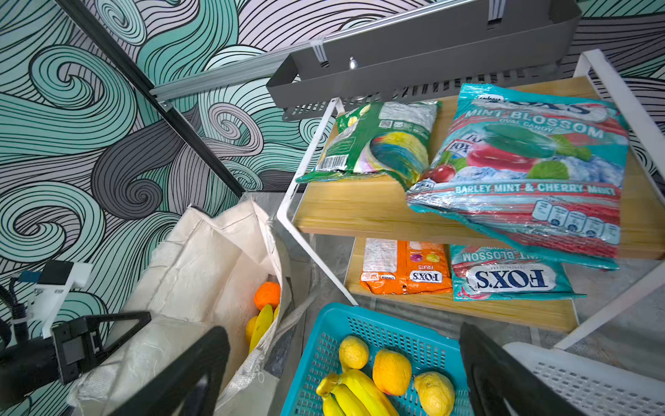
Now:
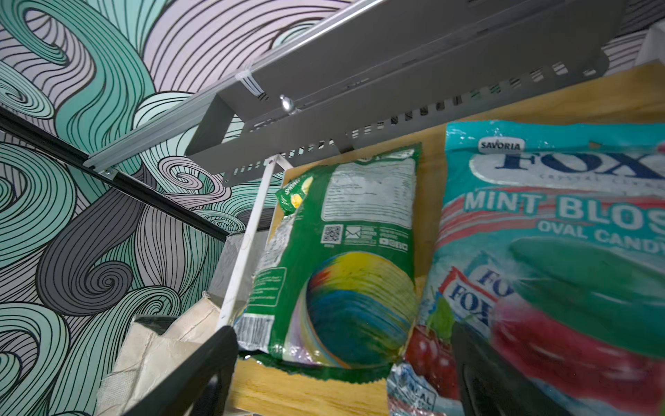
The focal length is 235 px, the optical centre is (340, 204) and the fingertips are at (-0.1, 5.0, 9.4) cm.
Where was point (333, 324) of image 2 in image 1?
[385, 155]
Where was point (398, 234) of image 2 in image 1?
[423, 130]
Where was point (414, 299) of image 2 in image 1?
[428, 160]
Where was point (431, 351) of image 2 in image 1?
[435, 170]
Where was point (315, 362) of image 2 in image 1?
[374, 169]
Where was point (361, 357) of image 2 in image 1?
[400, 168]
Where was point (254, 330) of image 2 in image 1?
[334, 161]
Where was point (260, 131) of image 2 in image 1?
[327, 77]
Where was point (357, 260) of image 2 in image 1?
[400, 134]
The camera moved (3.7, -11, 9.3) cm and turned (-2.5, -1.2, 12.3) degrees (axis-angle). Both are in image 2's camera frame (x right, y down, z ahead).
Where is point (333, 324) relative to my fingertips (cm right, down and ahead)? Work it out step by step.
In image 1: (385, 155)
Lens distortion: small
Without the rotation = (385, 155) rotated by (2.5, 1.2, -12.3) degrees = (378, 135)
Parallax in y = 135 - 324 = -189 px
Pixels from centre = 135 - 204 = -69 px
Depth = (focal length * move down - pixels from centre * move ahead) / parallax = (235 * (-11) - (-69) * 9.3) / (-189) = (-2585 - (-641.7)) / (-189) = -1943.3 / (-189) = 10.3 cm
Right of the camera ≈ -0.3 cm
Down from the camera ≈ 4.9 cm
Offset = (right, down, depth) - fingertips = (-0.3, 4.9, 10.3) - (-0.1, 5.0, 9.4) = (-0.2, -0.1, 0.9) cm
Between the fingers? maybe
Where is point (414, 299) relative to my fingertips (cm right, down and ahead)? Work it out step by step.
In image 1: (428, 160)
Lens distortion: small, but non-square pixels can throw off triangulation
Estimated depth ≈ 12.2 cm
Right of the camera ≈ 3.8 cm
Down from the camera ≈ 4.6 cm
Offset = (right, down, depth) - fingertips = (3.8, 4.6, 12.2) - (-0.1, 5.0, 9.4) = (3.9, -0.4, 2.8) cm
Between the fingers? no
